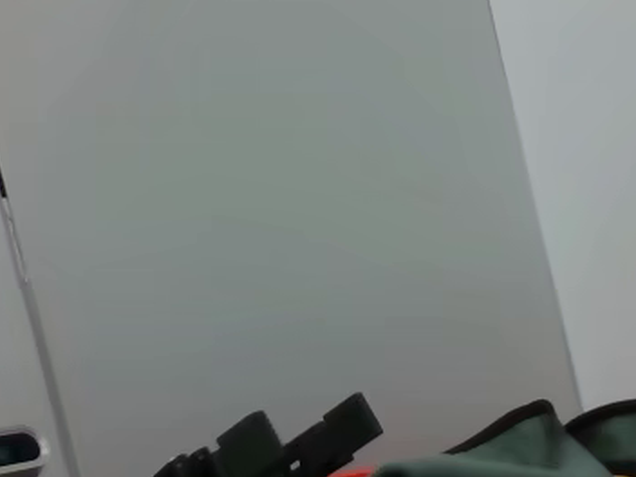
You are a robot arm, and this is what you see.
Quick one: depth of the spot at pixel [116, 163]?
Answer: about 77.5 centimetres
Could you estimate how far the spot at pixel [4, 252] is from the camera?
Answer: about 75.6 centimetres
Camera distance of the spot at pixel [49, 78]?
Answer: about 76.9 centimetres
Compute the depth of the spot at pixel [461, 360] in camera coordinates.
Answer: about 83.0 centimetres
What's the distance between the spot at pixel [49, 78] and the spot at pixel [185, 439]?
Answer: about 27.0 centimetres
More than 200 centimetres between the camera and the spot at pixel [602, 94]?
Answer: no
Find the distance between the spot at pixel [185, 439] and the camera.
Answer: about 77.6 centimetres
